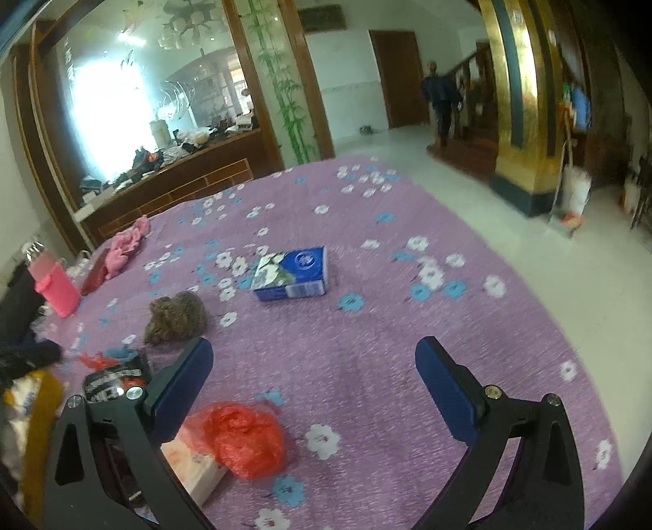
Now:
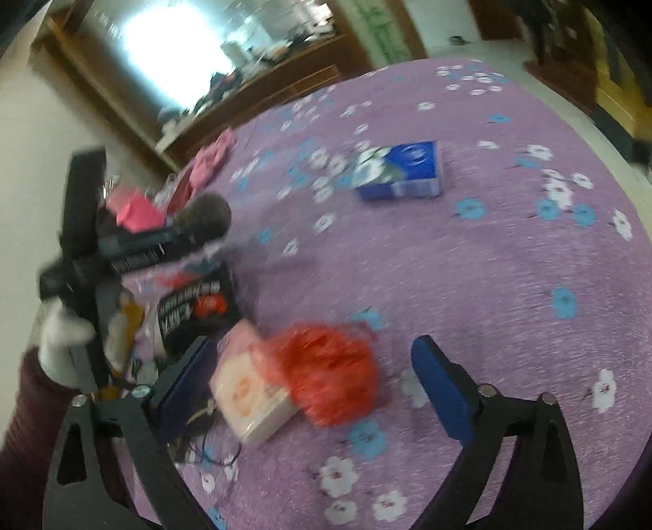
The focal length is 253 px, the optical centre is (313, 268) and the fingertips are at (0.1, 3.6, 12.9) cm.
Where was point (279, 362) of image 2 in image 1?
[201, 433]
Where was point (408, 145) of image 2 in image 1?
[300, 251]
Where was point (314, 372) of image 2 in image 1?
[232, 438]
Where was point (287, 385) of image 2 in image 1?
[212, 452]
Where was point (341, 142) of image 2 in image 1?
[244, 245]
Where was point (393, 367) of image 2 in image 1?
[297, 432]
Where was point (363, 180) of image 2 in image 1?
[261, 283]
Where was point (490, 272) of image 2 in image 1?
[369, 350]
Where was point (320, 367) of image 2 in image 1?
[236, 434]
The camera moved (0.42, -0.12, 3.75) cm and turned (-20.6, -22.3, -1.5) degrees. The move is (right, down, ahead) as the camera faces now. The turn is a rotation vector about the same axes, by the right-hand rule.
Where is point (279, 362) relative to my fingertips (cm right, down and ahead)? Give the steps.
Match in image 1: (201, 433)
Lens distortion: too large to triangulate
Depth by eye ~ 12.6 cm
Right of the camera ~ -1.8 cm
Down from the camera ~ 4.9 cm
From the fingertips = (right, down, depth) - fingertips = (-1.8, 4.9, 12.6) - (0.1, 3.6, 12.9) = (-1.9, 1.3, -0.3) cm
Between the fingers? maybe
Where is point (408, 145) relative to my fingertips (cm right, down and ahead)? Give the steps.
Match in image 1: (300, 251)
Lens distortion: too large to triangulate
Depth by eye ~ 18.2 cm
Right of the camera ~ 8.0 cm
Down from the camera ~ -10.3 cm
From the fingertips = (right, down, depth) - fingertips = (8.0, -10.3, 18.2) - (0.1, 3.6, 12.9) = (7.9, -13.9, 5.3) cm
Between the fingers? no
